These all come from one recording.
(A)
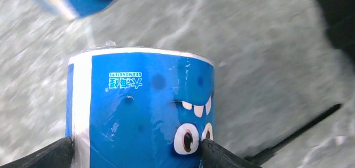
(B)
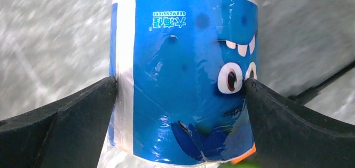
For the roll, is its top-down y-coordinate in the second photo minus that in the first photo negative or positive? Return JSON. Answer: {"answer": "negative"}
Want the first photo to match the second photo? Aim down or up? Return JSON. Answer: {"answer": "down"}
